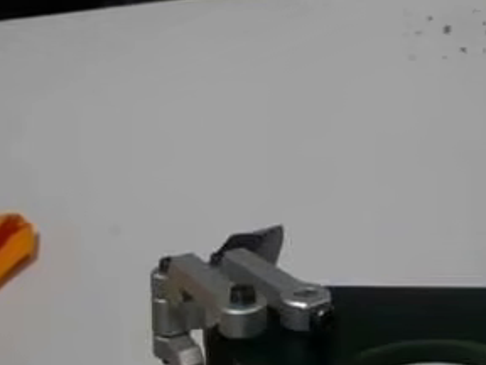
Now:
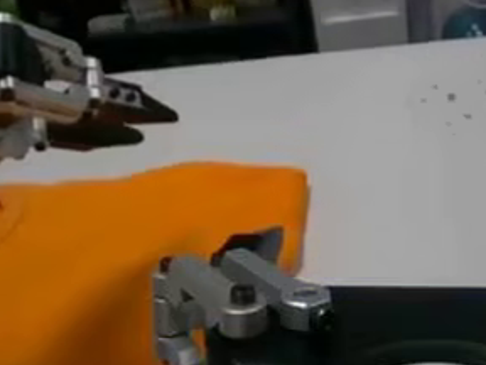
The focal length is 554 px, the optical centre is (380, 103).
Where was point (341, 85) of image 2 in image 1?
[333, 18]
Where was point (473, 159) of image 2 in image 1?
[469, 96]
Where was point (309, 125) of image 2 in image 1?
[300, 62]
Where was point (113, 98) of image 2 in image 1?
moved
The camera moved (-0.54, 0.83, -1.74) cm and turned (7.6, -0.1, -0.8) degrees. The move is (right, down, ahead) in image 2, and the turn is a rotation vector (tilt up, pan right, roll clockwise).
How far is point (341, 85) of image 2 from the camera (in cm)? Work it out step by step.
In image 1: (333, 18)
Lens distortion: small
Without the rotation = (333, 18) rotated by (-7.6, 0.1, 0.8) degrees = (335, 92)
Shift in y = 92 - 85 = 7 px, too small to triangulate
Depth by eye ~ 62.3 cm
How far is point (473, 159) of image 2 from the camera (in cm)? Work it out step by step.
In image 1: (469, 96)
Lens distortion: small
Without the rotation = (469, 96) rotated by (-7.6, 0.1, 0.8) degrees = (470, 171)
Shift in y = 171 - 159 = 12 px
Pixels from centre = 171 - 103 = 68 px
Depth = (focal length * move down - pixels from centre * move ahead) / shift = (554 * 0.83 - 68 * (-1.74)) / 12 = (459.82 - (-118.32)) / 12 = 578.14 / 12 = 48.2 cm
